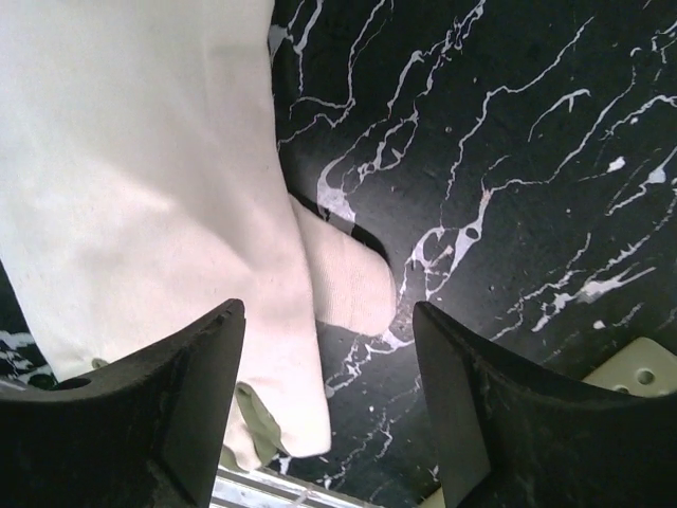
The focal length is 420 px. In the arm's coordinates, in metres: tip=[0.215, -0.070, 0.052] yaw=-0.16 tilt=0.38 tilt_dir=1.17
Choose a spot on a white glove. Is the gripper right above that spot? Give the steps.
White glove: at (146, 214)
Spot straight below the gripper: (321, 261)
Error right in the image ~ -0.069 m
Error up in the image ~ 0.025 m
Image right, in the arm's axes = (cos(yaw), sin(yaw)) = (cos(-0.16), sin(-0.16)) = (0.987, -0.159)
Image up, in the arm's axes = (-sin(yaw), cos(yaw)) = (0.159, 0.987)
Move = error right * image right + error up * image up = -0.069 * (0.987, -0.159) + 0.025 * (0.159, 0.987) = (-0.064, 0.036) m
Target = tip + move = (0.215, -0.070) + (-0.064, 0.036) = (0.151, -0.034) m
Length of the move = sqrt((-0.064)**2 + 0.036**2) = 0.073 m
Lined up (within 0.02 m)? 0.073 >= 0.02, so no
